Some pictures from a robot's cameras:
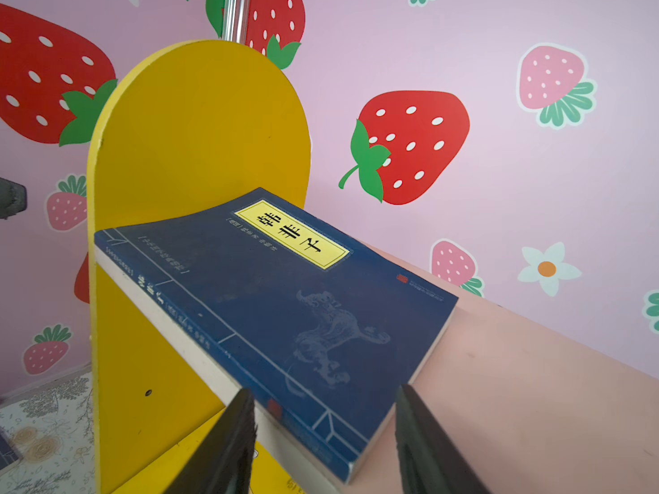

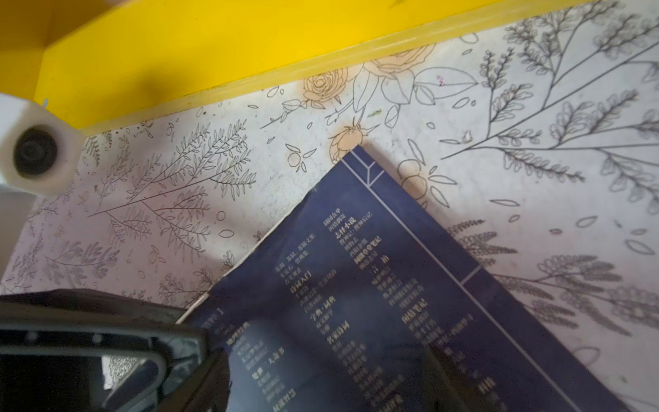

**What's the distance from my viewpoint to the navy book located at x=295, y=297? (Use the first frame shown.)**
Somewhere near 161 mm.

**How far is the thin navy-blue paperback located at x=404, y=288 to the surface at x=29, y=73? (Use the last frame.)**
I'd say 404 mm.

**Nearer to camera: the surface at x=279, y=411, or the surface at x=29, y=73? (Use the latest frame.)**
The closer one is the surface at x=279, y=411.

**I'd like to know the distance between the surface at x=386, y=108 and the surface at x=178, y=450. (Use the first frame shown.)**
My estimate is 494 mm.

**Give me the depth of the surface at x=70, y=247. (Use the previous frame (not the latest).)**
Roughly 537 mm.

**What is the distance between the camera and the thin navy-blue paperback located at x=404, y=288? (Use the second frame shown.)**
The thin navy-blue paperback located at x=404, y=288 sits about 104 mm away.

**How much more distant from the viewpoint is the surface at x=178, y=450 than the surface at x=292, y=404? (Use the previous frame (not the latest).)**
196 mm behind.

